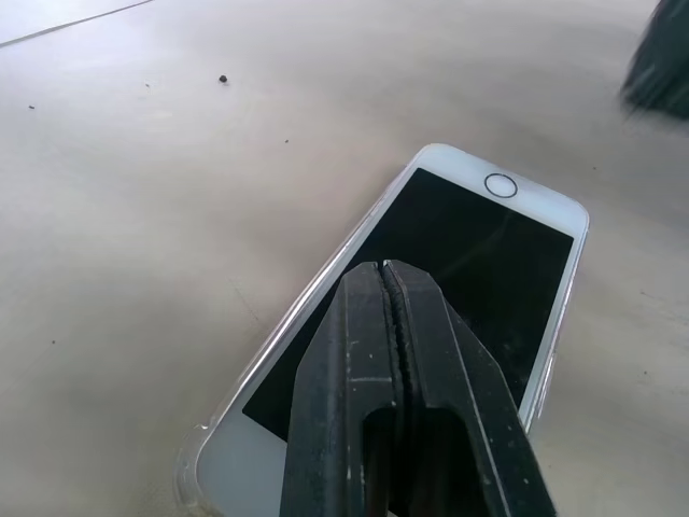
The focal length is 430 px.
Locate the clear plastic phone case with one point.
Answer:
[192, 473]

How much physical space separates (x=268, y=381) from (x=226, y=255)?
1.60 inches

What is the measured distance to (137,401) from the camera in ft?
0.309

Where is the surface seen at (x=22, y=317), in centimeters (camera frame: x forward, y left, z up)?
(10.3, 7.9, -1.4)

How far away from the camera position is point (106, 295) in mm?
109

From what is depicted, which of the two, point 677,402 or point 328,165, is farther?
point 328,165

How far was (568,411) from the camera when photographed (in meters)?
0.106

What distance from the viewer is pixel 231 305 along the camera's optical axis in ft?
0.368

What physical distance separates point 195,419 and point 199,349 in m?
0.017

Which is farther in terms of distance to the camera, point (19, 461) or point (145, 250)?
point (145, 250)

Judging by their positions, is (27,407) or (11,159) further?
(11,159)

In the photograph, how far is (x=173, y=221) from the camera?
0.127 meters

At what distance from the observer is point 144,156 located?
142 millimetres

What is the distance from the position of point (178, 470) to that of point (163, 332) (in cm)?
3.3

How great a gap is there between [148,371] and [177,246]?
0.124 feet

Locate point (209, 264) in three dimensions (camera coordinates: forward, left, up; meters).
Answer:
(0.119, 0.038, -0.001)

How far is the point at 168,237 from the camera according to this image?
123mm

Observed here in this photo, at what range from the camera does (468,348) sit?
2.53 inches
